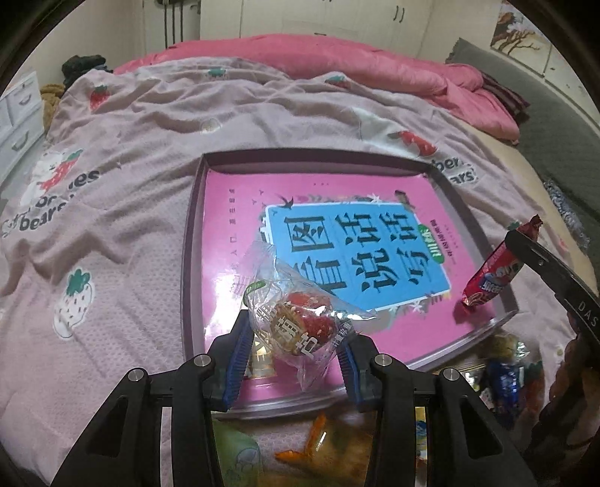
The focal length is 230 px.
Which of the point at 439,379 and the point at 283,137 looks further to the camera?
the point at 283,137

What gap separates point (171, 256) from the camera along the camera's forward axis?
0.173 m

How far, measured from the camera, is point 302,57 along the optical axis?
43.2 cm

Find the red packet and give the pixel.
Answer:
(494, 273)

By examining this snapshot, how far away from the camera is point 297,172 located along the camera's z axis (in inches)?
9.68

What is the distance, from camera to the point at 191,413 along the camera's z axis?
0.052 m

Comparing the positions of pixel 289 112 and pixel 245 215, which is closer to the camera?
pixel 245 215

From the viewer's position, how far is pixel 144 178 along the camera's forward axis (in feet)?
0.662

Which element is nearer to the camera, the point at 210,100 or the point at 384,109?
the point at 210,100

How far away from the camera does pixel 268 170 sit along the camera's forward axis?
9.34 inches

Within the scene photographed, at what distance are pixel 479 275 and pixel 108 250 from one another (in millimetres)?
338

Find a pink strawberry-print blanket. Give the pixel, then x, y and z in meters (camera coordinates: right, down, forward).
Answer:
(112, 224), at (-0.173, -0.030, 0.168)

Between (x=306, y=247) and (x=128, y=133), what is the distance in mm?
301

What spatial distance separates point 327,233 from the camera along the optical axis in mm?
207

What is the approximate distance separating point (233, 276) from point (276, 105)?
0.298 metres

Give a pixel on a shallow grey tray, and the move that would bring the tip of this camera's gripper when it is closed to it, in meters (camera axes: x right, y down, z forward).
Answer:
(189,262), offset (-0.073, -0.031, 0.018)

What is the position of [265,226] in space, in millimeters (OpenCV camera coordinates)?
(-26, -26, 202)

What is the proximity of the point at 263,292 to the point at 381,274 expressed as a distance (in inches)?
4.59

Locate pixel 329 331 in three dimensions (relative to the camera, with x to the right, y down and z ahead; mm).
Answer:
(15, 34, 99)

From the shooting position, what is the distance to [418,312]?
17.5 centimetres
